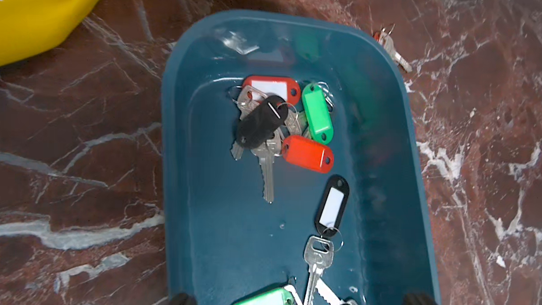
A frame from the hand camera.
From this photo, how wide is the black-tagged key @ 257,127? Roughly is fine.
2 cm
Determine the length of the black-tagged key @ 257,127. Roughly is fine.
5 cm
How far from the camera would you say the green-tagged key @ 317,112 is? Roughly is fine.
25 cm
